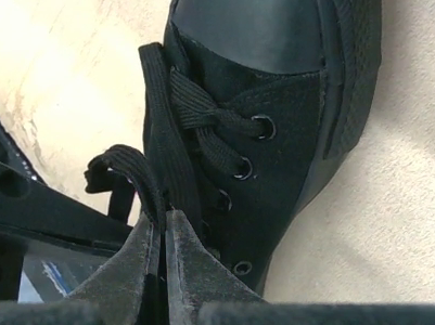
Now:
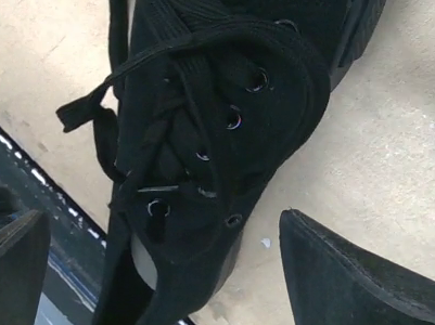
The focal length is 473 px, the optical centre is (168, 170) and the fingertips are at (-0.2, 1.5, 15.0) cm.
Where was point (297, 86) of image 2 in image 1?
[279, 173]
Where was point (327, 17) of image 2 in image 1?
[300, 113]
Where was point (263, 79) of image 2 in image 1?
[246, 167]
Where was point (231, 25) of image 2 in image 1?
[215, 118]
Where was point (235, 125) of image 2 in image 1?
[223, 208]
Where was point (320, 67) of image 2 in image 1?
[300, 159]
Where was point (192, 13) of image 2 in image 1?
[186, 107]
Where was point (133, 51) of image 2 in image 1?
[149, 136]
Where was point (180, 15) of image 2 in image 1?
[177, 108]
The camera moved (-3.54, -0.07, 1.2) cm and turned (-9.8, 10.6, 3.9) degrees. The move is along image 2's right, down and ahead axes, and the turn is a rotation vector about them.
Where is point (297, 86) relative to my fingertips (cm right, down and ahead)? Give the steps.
Same point in image 1: (279, 173)
Lens distortion: small
Corrected for the turn = (279, 173) rotated by (9.8, -10.6, -3.9) degrees = (188, 88)
Parallax in x = 188 - 297 = -109 px
Pixels from centre = 188 - 168 = 20 px
Depth = (focal length · move right - pixels from centre · move ahead) / parallax = (473 · (-3.54) - 20 · 1.2) / (-109) = (-1674.42 - 24) / (-109) = -1698.42 / (-109) = 15.6 cm
Right of the camera = (x - centre x) · depth / focal length = (297 - 168) · 15.6 / 473 = 4.3 cm
Down from the camera = (y - centre y) · depth / focal length = (86 - 170) · 15.6 / 473 = -2.8 cm
From the fingertips = (right, down, depth) - fingertips = (4.3, -2.8, 15.6) - (-0.2, 1.5, 15.0) = (4.5, -4.3, 0.6) cm
Is that point where the fingertips would close? no
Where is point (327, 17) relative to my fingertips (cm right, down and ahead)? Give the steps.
Same point in image 1: (300, 113)
Lens distortion: small
Corrected for the turn = (300, 113) rotated by (9.8, -10.6, -3.9) degrees = (205, 26)
Parallax in x = 205 - 327 = -122 px
Pixels from centre = 205 - 168 = 37 px
Depth = (focal length · move right - pixels from centre · move ahead) / parallax = (473 · (-3.54) - 37 · 1.2) / (-122) = (-1674.42 - 44.4) / (-122) = -1718.82 / (-122) = 14.1 cm
Right of the camera = (x - centre x) · depth / focal length = (327 - 168) · 14.1 / 473 = 4.7 cm
Down from the camera = (y - centre y) · depth / focal length = (17 - 170) · 14.1 / 473 = -4.6 cm
From the fingertips = (right, down, depth) - fingertips = (4.7, -4.6, 14.1) - (-0.2, 1.5, 15.0) = (4.9, -6.1, -0.9) cm
Is that point where the fingertips would close? no
